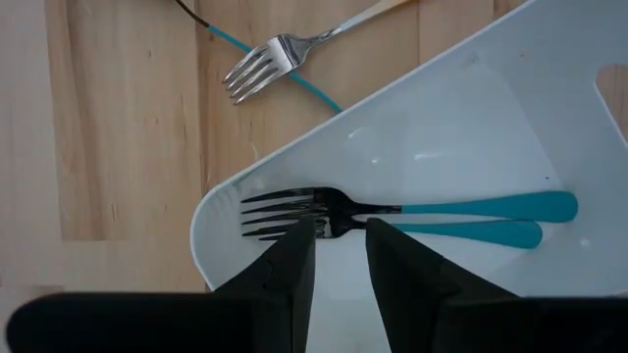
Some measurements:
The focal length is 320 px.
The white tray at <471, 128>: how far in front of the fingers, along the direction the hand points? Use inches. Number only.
4.2
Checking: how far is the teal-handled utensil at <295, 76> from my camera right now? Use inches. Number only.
7.8
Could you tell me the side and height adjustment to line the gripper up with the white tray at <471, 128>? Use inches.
right by 3.5, up by 0.6
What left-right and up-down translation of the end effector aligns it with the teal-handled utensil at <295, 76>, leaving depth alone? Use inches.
left by 0.9, up by 1.9
